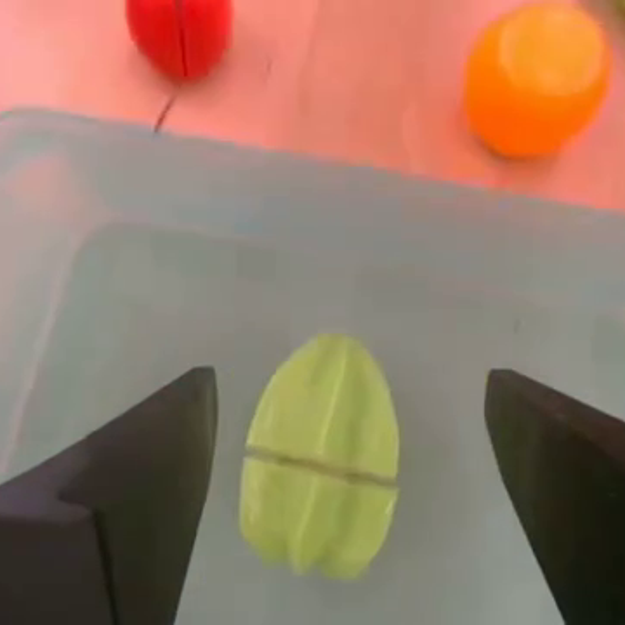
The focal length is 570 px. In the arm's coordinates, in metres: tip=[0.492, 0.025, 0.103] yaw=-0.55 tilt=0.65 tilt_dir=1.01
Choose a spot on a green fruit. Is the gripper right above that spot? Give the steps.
Green fruit: at (318, 492)
Going straight down, the gripper lands at: (319, 433)
Offset right in the image ≈ 0.000 m
Offset up in the image ≈ -0.017 m
Image right, in the arm's axes = (cos(yaw), sin(yaw)) = (cos(-0.55), sin(-0.55)) = (0.853, -0.523)
Image up, in the arm's axes = (-sin(yaw), cos(yaw)) = (0.523, 0.853)
Move = offset right × image right + offset up × image up = 0.000 × (0.853, -0.523) + (-0.017) × (0.523, 0.853) = (-0.009, -0.015) m
New position = tip + move = (0.492, 0.025) + (-0.009, -0.015) = (0.483, 0.010) m
Length of the move = √((-0.009)² + (-0.015)²) = 0.017 m
Lined up (within 0.02 m)? 0.017 < 0.02, so yes
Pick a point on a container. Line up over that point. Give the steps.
Container: at (148, 254)
Going straight down, the gripper lands at: (319, 433)
Offset right in the image ≈ -0.066 m
Offset up in the image ≈ 0.072 m
Image right, in the arm's axes = (cos(yaw), sin(yaw)) = (cos(-0.55), sin(-0.55)) = (0.853, -0.523)
Image up, in the arm's axes = (-sin(yaw), cos(yaw)) = (0.523, 0.853)
Move = offset right × image right + offset up × image up = -0.066 × (0.853, -0.523) + 0.072 × (0.523, 0.853) = (-0.019, 0.096) m
New position = tip + move = (0.492, 0.025) + (-0.019, 0.096) = (0.473, 0.121) m
Length of the move = √((-0.019)² + 0.096²) = 0.098 m
Already lined up (within 0.02 m)? 0.098 ≥ 0.02, so no
